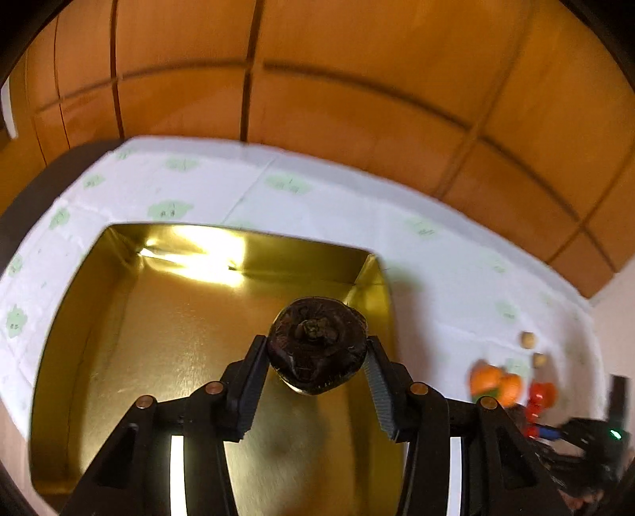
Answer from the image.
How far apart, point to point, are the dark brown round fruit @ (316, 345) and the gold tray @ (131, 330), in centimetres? My estimate is 18.2 centimetres.
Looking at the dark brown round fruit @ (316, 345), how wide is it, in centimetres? Looks like 4.5 centimetres.
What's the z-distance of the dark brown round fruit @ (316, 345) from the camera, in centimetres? Roughly 10.2 centimetres.
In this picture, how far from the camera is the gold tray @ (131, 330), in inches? The gold tray @ (131, 330) sits about 6.7 inches away.
